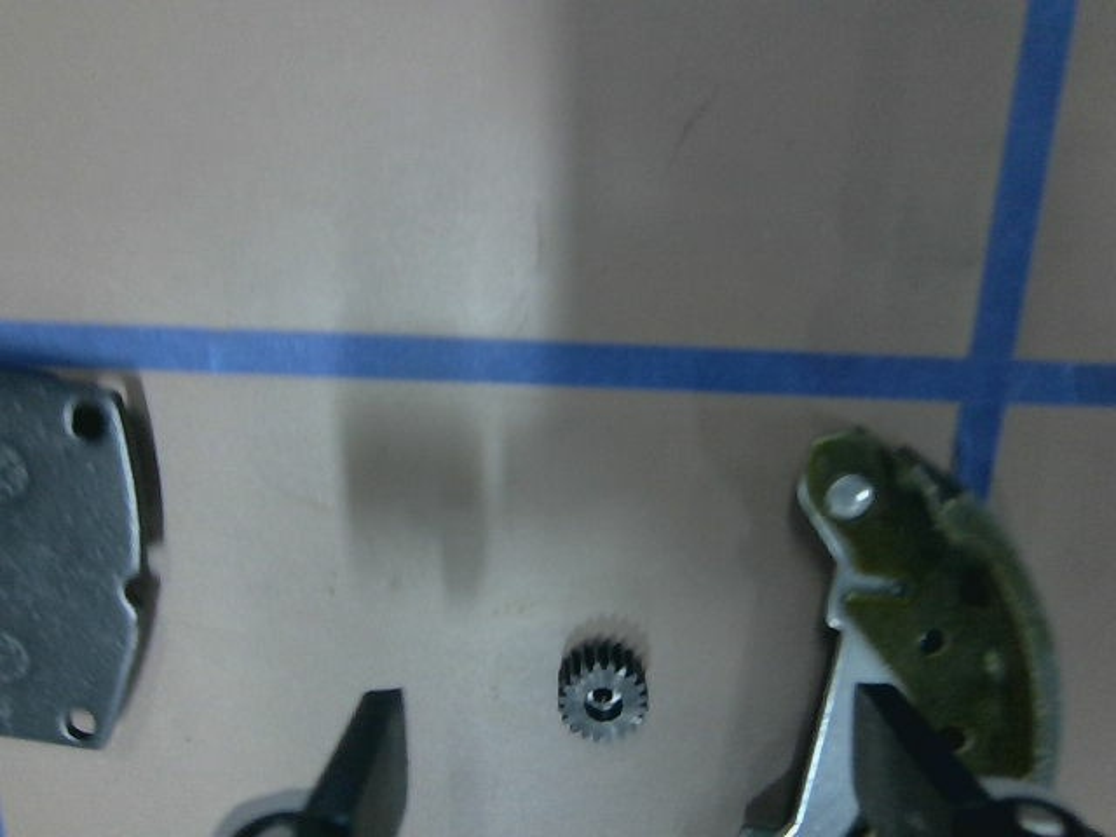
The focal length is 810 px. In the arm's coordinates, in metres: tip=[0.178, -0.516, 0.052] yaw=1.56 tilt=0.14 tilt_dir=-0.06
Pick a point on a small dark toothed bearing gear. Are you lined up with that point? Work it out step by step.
Small dark toothed bearing gear: pixel (602, 684)
Going straight down, the gripper lands at: (612, 598)
Offset right in the image ≈ -0.003 m
Offset up in the image ≈ -0.021 m
Image right, in the arm's axes = (cos(yaw), sin(yaw)) = (cos(1.56), sin(1.56)) = (0.011, 1.000)
Image up, in the arm's axes = (-sin(yaw), cos(yaw)) = (-1.000, 0.011)
Move = offset right × image right + offset up × image up = -0.003 × (0.011, 1.000) + (-0.021) × (-1.000, 0.011) = (0.021, -0.003) m
Target = tip + move = (0.178, -0.516) + (0.021, -0.003) = (0.199, -0.519) m
Distance to move = √(0.021² + (-0.003)²) = 0.021 m
Lined up (within 0.02 m)? 0.021 ≥ 0.02, so no
